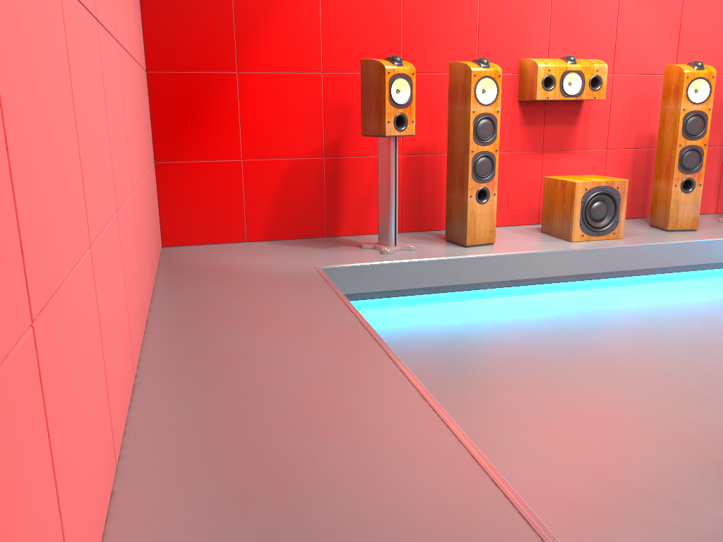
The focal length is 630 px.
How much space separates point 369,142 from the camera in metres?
3.91

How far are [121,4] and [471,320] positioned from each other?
2065 mm

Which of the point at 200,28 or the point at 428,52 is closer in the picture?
the point at 200,28

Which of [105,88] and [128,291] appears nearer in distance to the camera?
[105,88]

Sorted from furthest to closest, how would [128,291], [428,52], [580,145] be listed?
[580,145], [428,52], [128,291]

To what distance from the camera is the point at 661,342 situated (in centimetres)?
280

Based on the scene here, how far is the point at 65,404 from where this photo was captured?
939 millimetres

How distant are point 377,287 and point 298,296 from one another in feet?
2.31

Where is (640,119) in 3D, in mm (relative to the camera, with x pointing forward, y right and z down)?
(4367, 1943, -1056)

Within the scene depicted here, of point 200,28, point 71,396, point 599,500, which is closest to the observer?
point 71,396

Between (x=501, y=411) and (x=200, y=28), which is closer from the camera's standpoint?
(x=501, y=411)

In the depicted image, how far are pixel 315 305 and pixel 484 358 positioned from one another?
0.75 meters

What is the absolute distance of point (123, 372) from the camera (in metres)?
1.62

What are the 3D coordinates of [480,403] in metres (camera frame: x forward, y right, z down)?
(2.23, 0.42, 0.47)

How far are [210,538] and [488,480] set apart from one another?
577mm

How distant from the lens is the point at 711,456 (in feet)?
6.15

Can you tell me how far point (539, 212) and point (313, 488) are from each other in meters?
3.42

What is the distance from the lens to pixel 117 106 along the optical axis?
194cm

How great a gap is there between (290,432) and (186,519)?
375 millimetres

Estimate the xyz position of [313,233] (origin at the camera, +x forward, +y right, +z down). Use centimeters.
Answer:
(395, -30, -24)

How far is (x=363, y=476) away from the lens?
4.42 ft

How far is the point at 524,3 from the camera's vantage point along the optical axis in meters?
3.96

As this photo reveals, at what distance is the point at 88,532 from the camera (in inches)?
40.8
